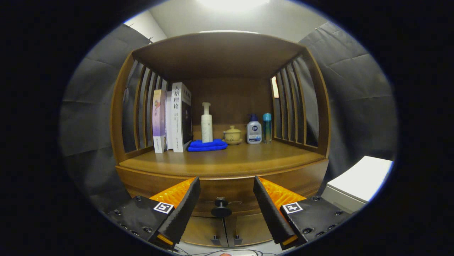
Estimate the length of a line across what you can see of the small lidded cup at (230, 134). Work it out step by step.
Actual size ≈ 7.2 cm
Opposite edges: (223, 135), (241, 134)
Size in pixels = sqrt((241 - 223)^2 + (135 - 134)^2) = 18 px
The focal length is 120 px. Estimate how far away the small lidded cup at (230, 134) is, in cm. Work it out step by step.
Distance = focal length * actual size / size in pixels = 120 * 7.2 / 18 = 48.0 cm
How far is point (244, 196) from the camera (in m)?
0.198
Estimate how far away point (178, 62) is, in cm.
32.8
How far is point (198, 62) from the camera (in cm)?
35.5
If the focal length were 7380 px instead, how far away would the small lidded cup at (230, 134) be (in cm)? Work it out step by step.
Distance = focal length * actual size / size in pixels = 7380 * 7.2 / 18 = 2952.0 cm
